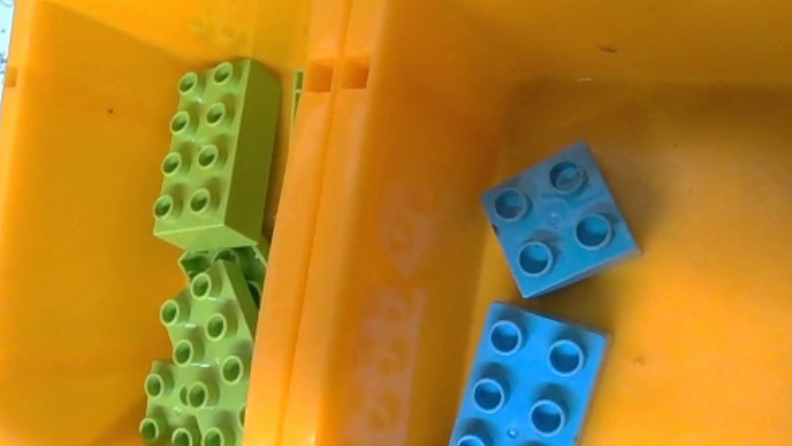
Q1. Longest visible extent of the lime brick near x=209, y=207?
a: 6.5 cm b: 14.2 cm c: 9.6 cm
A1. a

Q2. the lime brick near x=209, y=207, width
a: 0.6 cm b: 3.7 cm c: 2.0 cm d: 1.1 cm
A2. b

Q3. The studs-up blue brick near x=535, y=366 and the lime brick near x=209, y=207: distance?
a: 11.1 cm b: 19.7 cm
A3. a

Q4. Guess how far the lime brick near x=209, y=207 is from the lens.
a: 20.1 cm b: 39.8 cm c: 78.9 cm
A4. a

